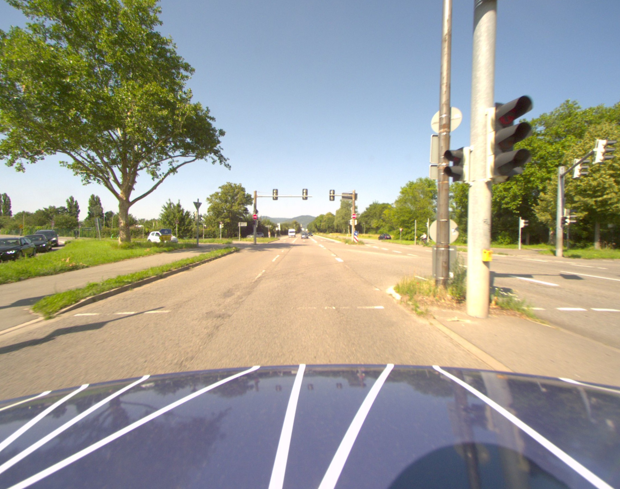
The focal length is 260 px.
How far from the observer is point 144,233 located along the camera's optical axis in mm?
53227

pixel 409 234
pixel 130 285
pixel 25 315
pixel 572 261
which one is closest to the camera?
pixel 25 315

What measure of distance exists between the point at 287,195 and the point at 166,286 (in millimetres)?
24662

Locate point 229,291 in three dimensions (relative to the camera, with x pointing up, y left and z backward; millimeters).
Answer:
(-1312, 2305, -7331)

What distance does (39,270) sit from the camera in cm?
1001

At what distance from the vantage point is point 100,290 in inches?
278

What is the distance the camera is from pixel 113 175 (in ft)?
57.4

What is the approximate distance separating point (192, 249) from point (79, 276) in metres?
11.7

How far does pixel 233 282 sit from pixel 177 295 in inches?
73.6

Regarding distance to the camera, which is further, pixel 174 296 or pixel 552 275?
pixel 552 275

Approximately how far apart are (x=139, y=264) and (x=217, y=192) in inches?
1684

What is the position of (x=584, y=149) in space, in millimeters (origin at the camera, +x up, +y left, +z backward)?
(7395, -21163, -20532)

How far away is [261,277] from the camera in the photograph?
9340mm

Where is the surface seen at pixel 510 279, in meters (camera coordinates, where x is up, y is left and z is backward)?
(-1.22, -7.14, -9.59)

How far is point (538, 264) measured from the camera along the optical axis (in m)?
15.1

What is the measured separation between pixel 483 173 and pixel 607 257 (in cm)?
2192

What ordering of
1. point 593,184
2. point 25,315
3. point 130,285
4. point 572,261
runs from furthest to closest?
point 593,184 > point 572,261 > point 130,285 > point 25,315

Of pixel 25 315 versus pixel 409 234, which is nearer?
pixel 25 315

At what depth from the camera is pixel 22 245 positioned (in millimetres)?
15755

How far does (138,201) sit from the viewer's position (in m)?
18.8

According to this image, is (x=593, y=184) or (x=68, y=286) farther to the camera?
(x=593, y=184)

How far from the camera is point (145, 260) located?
14381 millimetres

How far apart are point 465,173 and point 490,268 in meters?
1.61
